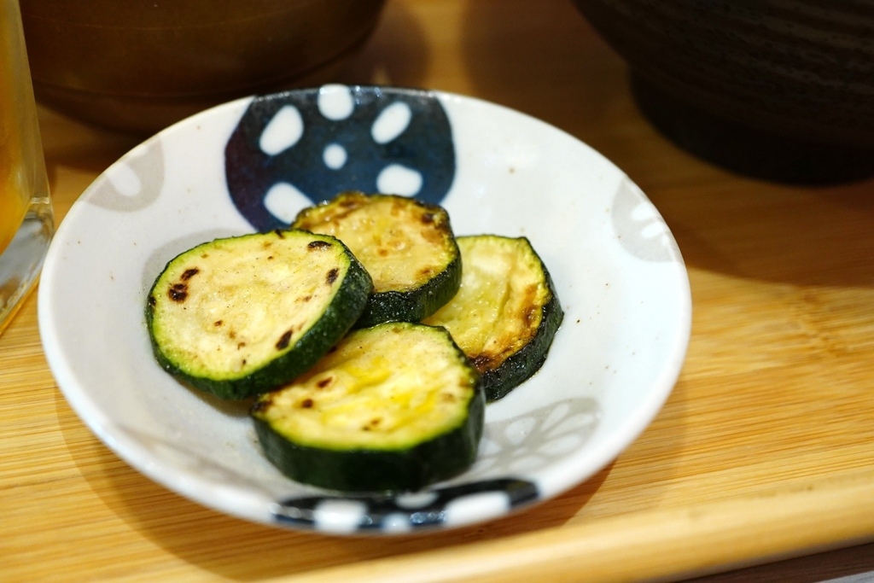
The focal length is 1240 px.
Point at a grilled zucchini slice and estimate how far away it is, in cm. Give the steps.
Location: (377, 413)
Endpoints: (259, 440), (480, 389)
Span in pixels = sqrt((480 - 259)^2 + (440 - 389)^2) = 227 px
True span: about 4.2 cm
Depth = focal length * true span / span in pixels = 1240 * 4.2 / 227 = 22.9 cm
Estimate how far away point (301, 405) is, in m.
0.232
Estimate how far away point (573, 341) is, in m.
0.264
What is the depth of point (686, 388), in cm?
27.3
